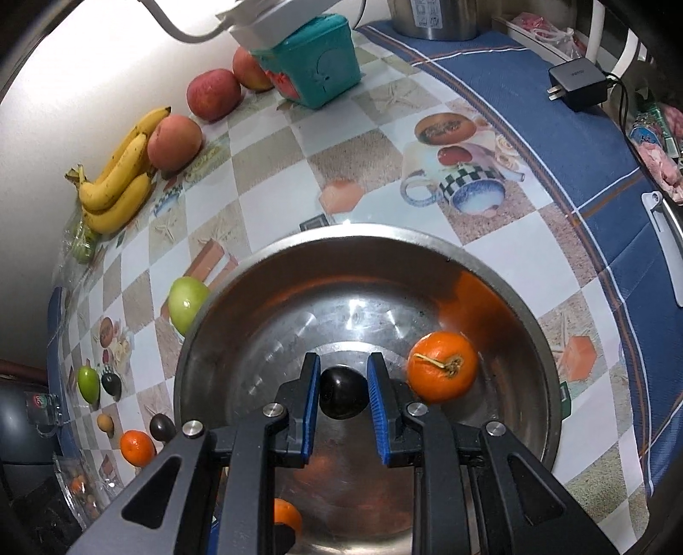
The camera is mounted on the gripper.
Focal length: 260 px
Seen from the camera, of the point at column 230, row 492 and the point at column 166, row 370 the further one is the point at column 166, row 370.
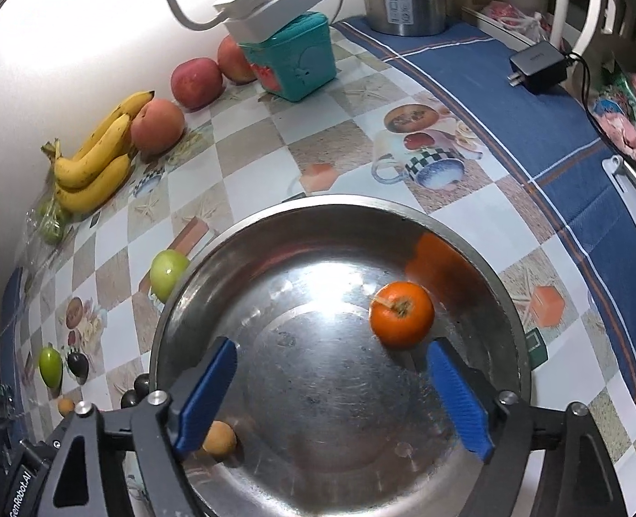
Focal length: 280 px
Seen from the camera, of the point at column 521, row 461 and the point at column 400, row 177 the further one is the point at column 400, row 177.
